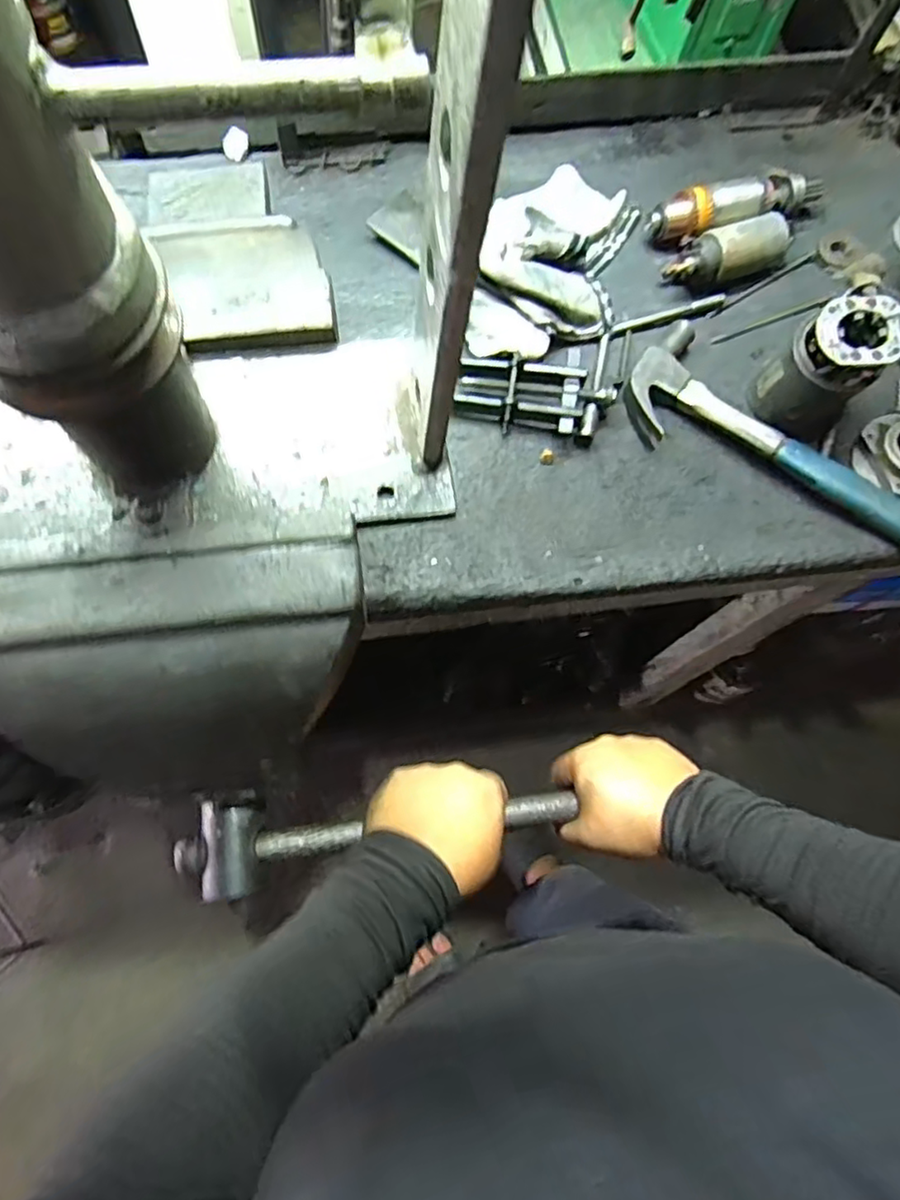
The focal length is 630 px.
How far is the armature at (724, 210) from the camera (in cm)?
68.2
